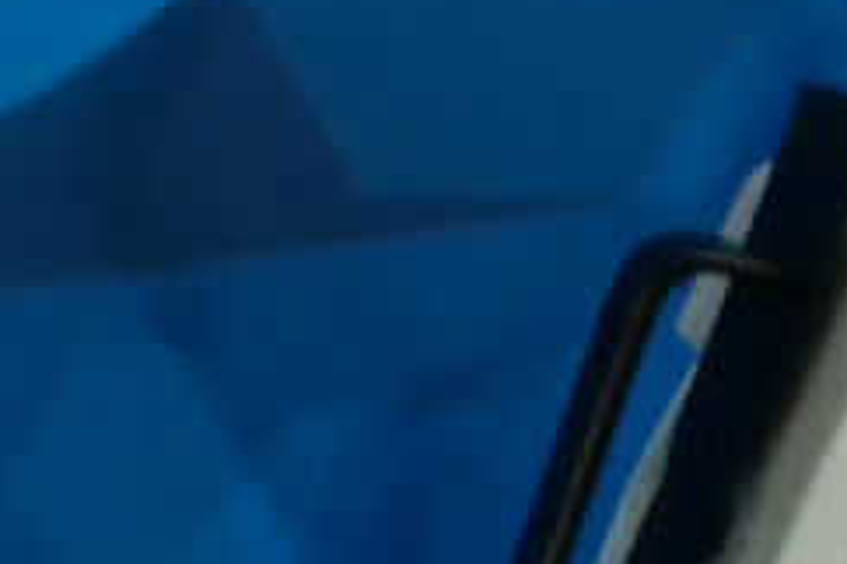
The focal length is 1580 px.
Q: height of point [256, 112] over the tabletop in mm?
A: 0
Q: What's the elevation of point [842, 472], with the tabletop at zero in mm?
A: 161
